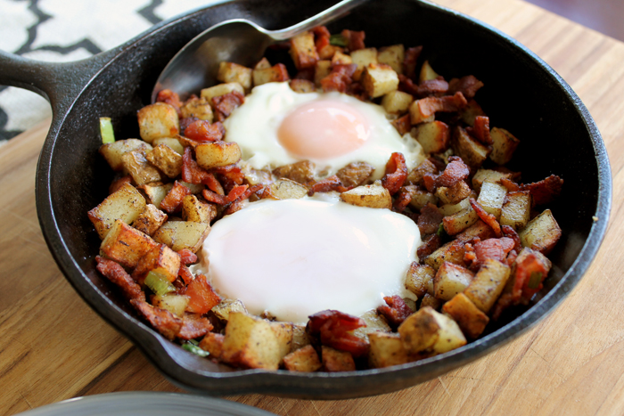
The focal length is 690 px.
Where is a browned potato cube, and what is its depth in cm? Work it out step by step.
Pixel: (117, 208)
Opposite edges: (94, 225), (140, 193)
Size in pixels = √((140 - 94)² + (225 - 193)²) = 56 px
Real size ≈ 2.5 cm
Distance from the camera = focal length · real size / size in pixels = 690 · 2.5 / 56 = 30.8 cm
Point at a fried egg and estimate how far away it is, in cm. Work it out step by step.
Pixel: (309, 256)
Opposite edges: (202, 259), (414, 254)
Size in pixels = √((414 - 202)² + (259 - 254)²) = 212 px
Real size ≈ 9.3 cm
Distance from the camera = focal length · real size / size in pixels = 690 · 9.3 / 212 = 30.3 cm
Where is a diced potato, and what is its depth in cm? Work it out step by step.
Pixel: (430, 332)
Opposite edges: (398, 330), (464, 337)
Size in pixels = √((464 - 398)² + (337 - 330)²) = 66 px
Real size ≈ 2.3 cm
Distance from the camera = focal length · real size / size in pixels = 690 · 2.3 / 66 = 24.0 cm
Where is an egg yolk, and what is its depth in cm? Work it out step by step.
Pixel: (323, 130)
Opposite edges: (277, 134), (368, 126)
Size in pixels = √((368 - 277)² + (134 - 126)²) = 91 px
Real size ≈ 4.6 cm
Distance from the camera = focal length · real size / size in pixels = 690 · 4.6 / 91 = 34.9 cm
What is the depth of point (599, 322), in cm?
29.3
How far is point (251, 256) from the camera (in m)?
0.301
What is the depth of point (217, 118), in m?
0.359
